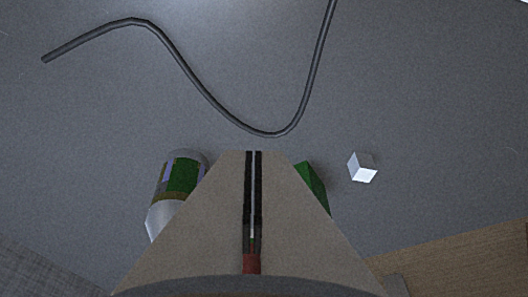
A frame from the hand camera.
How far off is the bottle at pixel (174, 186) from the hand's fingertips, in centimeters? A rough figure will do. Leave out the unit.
24
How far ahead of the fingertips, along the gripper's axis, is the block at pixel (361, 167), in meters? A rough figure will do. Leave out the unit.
0.17
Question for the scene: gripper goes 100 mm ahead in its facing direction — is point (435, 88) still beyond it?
yep
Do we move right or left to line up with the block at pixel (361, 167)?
right
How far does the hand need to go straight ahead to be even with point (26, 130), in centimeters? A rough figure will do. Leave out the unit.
19
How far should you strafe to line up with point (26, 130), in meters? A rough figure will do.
left by 0.25
